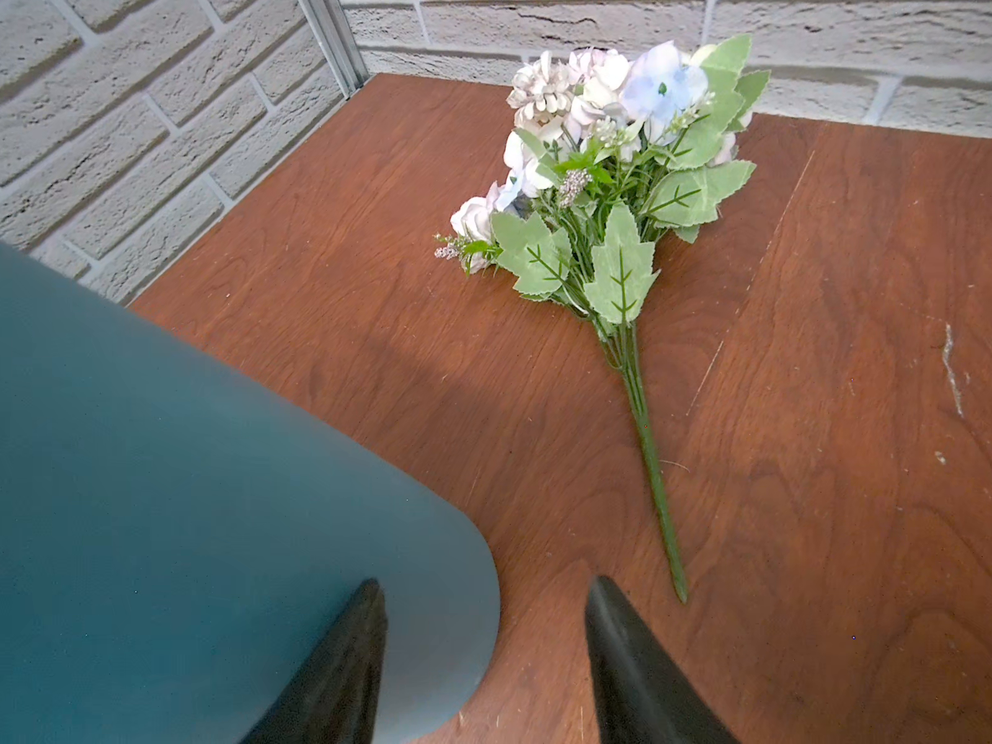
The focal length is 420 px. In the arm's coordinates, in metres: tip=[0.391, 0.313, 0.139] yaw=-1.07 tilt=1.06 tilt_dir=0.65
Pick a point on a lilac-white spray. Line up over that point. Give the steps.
Lilac-white spray: at (609, 186)
Spot straight below the gripper: (556, 633)
Gap right in the picture ≈ 0.056 m
Gap up in the picture ≈ 0.215 m
Picture right, in the arm's axes = (cos(yaw), sin(yaw)) = (cos(-1.07), sin(-1.07)) = (0.480, -0.877)
Picture up, in the arm's axes = (-sin(yaw), cos(yaw)) = (0.877, 0.480)
Move = gap right × picture right + gap up × picture up = 0.056 × (0.480, -0.877) + 0.215 × (0.877, 0.480) = (0.215, 0.054) m
Target = tip + move = (0.391, 0.313) + (0.215, 0.054) = (0.606, 0.367) m
Length of the move = √(0.215² + 0.054²) = 0.222 m
Lined up to begin with (within 0.02 m)? 0.222 ≥ 0.02, so no
